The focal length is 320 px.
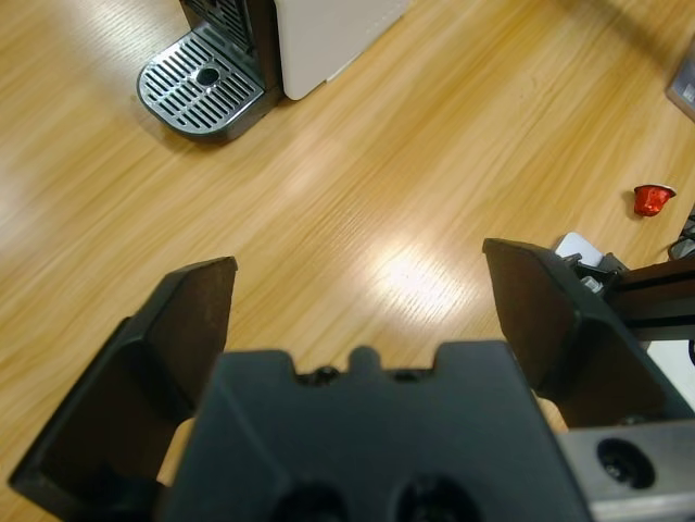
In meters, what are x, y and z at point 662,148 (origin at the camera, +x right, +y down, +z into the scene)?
(0.358, -0.155, 0.365)

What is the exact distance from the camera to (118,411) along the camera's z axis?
70 millimetres

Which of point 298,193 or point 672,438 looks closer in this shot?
point 672,438

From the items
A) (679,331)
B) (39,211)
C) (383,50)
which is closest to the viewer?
(679,331)

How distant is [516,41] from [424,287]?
1.012ft

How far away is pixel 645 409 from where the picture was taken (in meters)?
0.064

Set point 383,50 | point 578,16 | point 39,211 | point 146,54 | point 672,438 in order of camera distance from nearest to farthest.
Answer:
point 672,438 → point 39,211 → point 146,54 → point 383,50 → point 578,16

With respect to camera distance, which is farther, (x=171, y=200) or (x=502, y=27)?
(x=502, y=27)

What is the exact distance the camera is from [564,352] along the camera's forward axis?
0.081 meters

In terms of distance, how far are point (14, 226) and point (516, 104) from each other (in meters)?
0.469

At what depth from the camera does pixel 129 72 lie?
0.918 feet

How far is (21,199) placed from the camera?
0.246 m

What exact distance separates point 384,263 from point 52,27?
37.1cm

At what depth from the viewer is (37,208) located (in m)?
0.247

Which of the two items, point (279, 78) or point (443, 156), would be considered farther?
point (443, 156)

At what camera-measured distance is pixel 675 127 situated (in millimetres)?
375

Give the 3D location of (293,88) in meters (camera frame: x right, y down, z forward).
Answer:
(-0.053, -0.166, 0.277)

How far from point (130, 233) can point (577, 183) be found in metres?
0.422

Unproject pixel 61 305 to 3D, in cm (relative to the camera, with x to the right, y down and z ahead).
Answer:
(-22.0, 1.7, 23.8)

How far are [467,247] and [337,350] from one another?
0.153 metres

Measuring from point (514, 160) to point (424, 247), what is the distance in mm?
139

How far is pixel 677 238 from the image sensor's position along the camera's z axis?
343mm

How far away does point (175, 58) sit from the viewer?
0.857 feet
